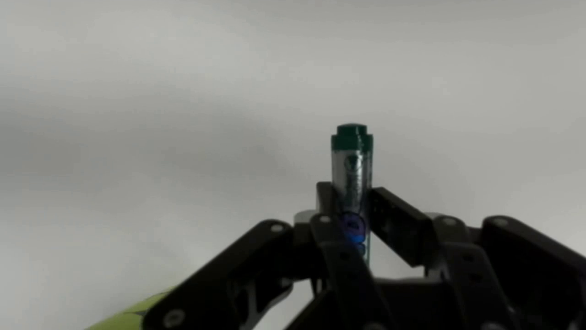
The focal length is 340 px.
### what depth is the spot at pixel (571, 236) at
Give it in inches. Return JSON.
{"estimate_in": 8.6}

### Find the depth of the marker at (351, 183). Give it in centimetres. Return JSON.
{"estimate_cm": 16.1}

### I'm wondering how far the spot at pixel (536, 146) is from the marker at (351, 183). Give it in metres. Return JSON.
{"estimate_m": 0.149}

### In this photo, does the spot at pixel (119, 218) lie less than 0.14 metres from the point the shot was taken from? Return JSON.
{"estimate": false}

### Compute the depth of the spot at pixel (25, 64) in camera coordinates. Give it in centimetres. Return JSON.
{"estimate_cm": 30.1}

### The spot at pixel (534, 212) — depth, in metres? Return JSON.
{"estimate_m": 0.222}

